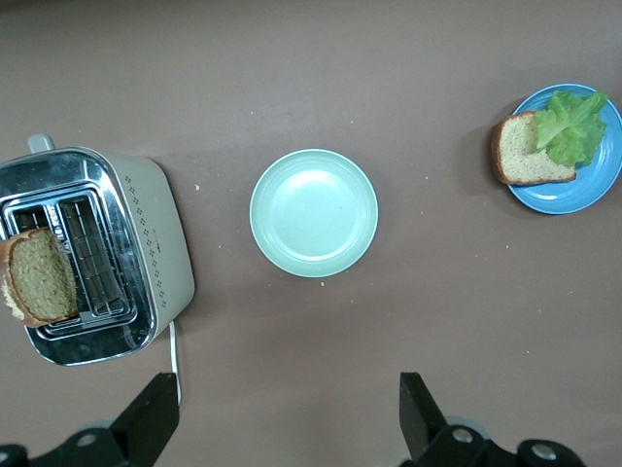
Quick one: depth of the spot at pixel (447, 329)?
about 64.1 cm
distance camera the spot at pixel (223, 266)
about 61.5 cm
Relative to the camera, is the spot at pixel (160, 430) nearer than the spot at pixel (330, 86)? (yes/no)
yes
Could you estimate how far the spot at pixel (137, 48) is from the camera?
about 56.5 cm
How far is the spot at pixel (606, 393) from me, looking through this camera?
about 66.5 cm
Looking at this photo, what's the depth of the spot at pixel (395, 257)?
about 62.2 cm
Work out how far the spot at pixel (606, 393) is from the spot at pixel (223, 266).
about 71.0 cm
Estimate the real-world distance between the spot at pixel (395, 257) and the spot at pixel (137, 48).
about 51.5 cm
